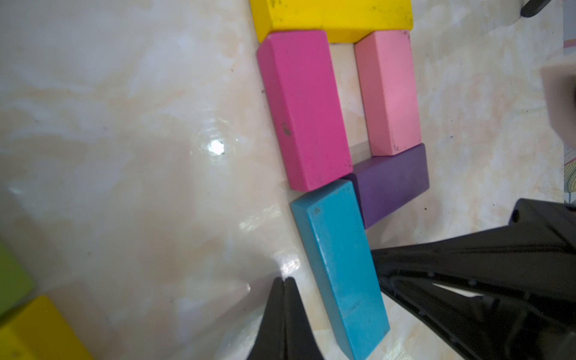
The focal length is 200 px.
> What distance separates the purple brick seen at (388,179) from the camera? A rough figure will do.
The camera is separated from the purple brick seen at (388,179) by 11 centimeters.
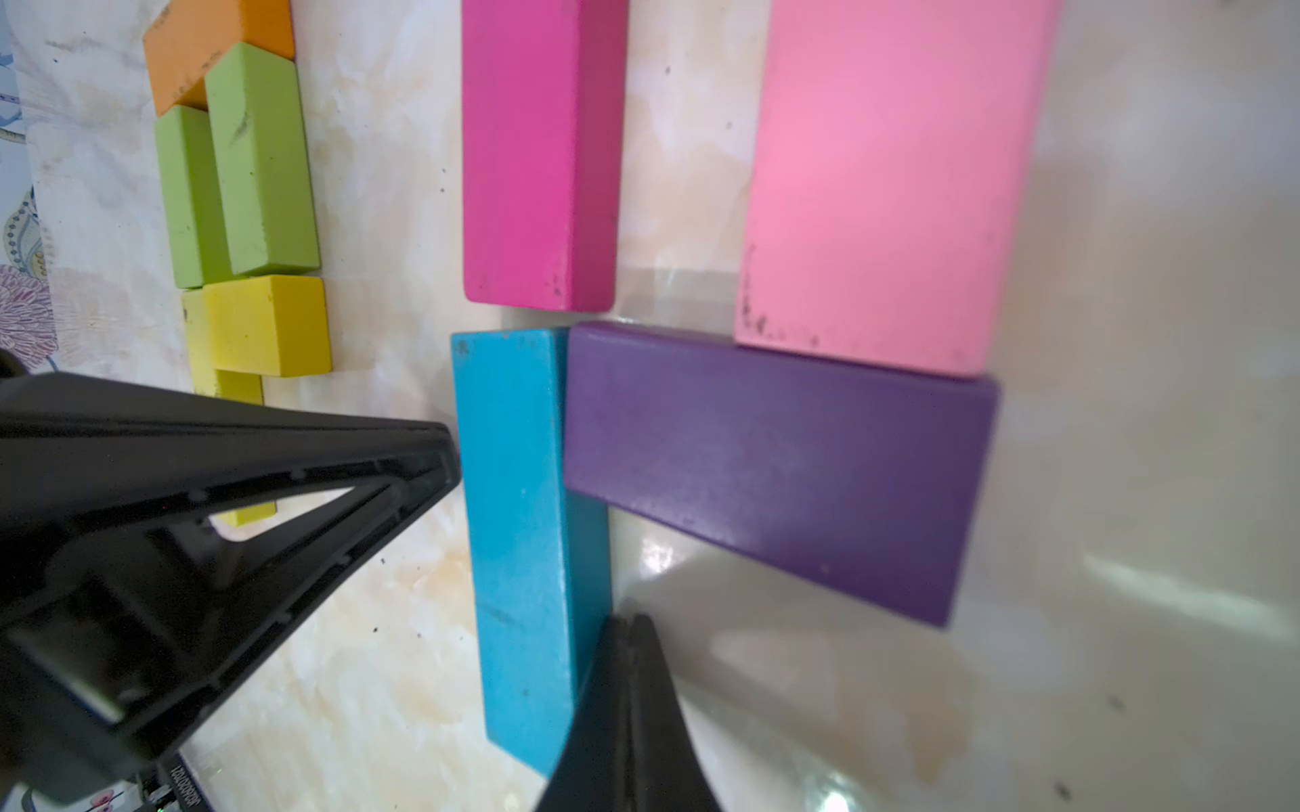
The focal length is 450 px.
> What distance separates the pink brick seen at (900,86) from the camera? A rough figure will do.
The camera is separated from the pink brick seen at (900,86) by 5 centimeters.
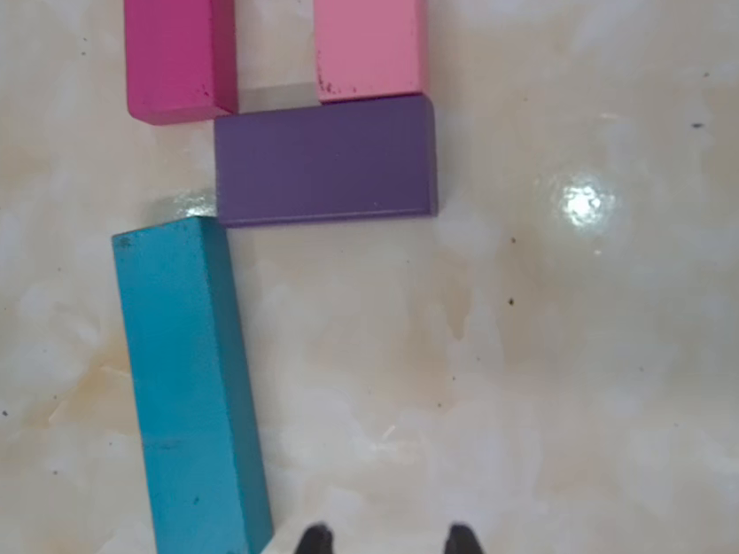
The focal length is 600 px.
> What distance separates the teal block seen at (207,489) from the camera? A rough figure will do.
The camera is separated from the teal block seen at (207,489) by 17 centimeters.
